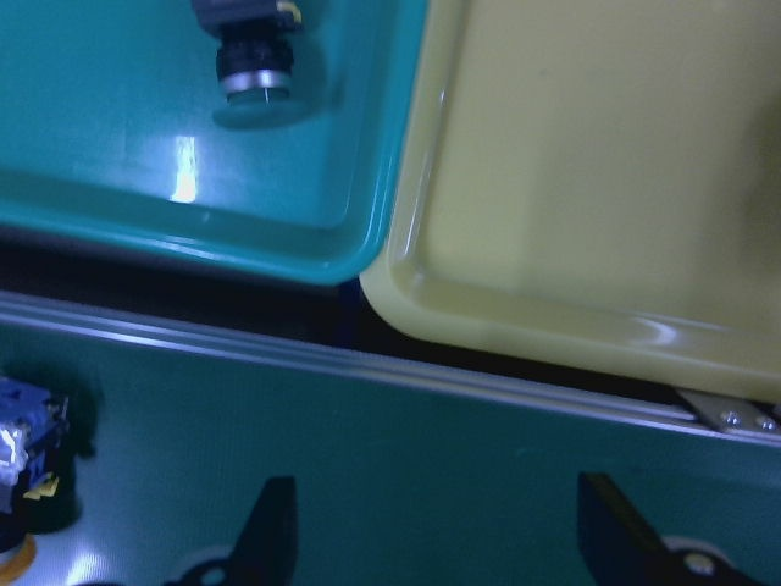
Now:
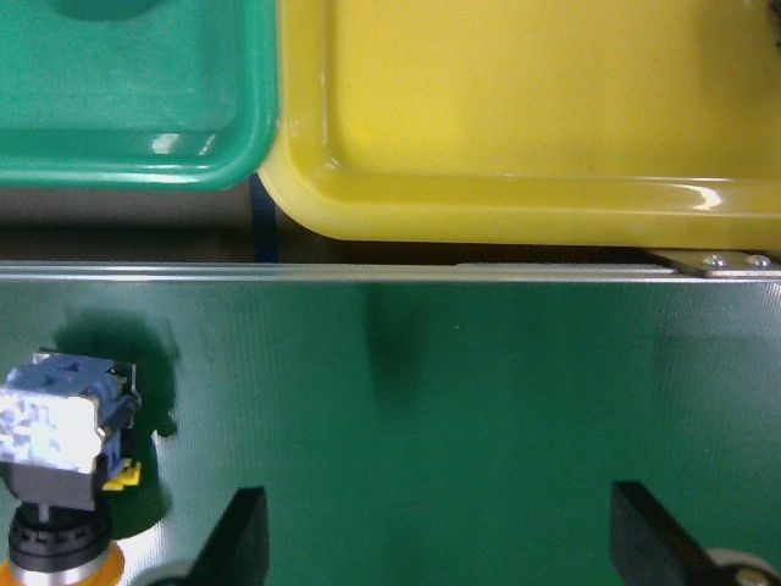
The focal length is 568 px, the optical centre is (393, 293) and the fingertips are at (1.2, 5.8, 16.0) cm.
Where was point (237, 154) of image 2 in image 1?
[348, 259]
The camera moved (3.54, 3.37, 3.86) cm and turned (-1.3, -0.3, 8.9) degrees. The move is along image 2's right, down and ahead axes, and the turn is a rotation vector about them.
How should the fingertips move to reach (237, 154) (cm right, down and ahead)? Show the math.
In image 1: (348, 259)
Lens distortion: small
With the camera's turn undone = (348, 259) rotated by (1.3, 0.3, -8.9) degrees = (345, 253)
Parallax in x = 345 - 237 = 108 px
Pixels from centre = 345 - 393 = -48 px
Depth = (focal length × move right - pixels from centre × move ahead) / parallax = (568 × 3.54 - (-48) × 3.86) / 108 = (2010.72 - (-185.28)) / 108 = 2196 / 108 = 20.3 cm
Right of the camera = (x - centre x) × depth / focal length = (237 - 393) × 20.3 / 568 = -5.6 cm
Down from the camera = (y - centre y) × depth / focal length = (154 - 293) × 20.3 / 568 = -5.0 cm
From the fingertips = (right, down, depth) - fingertips = (-5.6, -5.0, 20.3) - (1.2, 5.8, 16.0) = (-6.8, -10.8, 4.3) cm
Would the fingertips close on that exact spot? no
